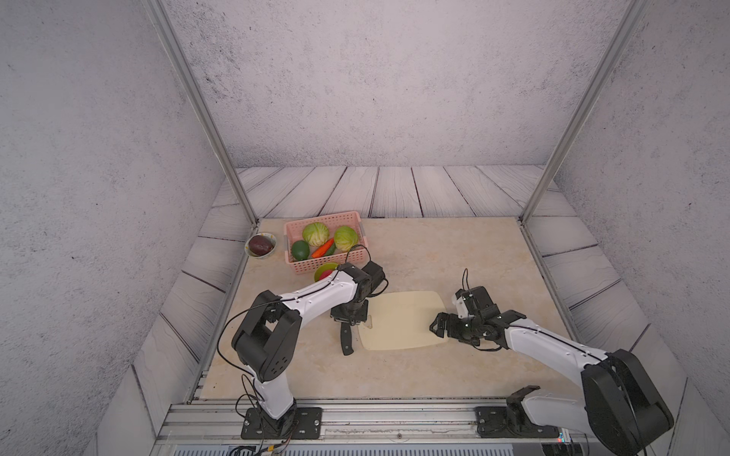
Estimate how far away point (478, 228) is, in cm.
121.5
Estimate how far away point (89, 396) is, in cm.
55.0
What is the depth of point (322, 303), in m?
0.552
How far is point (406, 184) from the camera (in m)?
1.133
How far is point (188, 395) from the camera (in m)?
0.837
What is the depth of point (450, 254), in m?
1.117
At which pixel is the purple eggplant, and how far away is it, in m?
(259, 245), 1.068 m
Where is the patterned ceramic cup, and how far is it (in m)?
(260, 245), 1.065 m
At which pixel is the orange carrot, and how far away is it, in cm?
(323, 247), 111.1 cm
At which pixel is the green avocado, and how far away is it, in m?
(300, 250), 1.070 m
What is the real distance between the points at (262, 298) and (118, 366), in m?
0.405
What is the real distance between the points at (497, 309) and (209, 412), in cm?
80.2
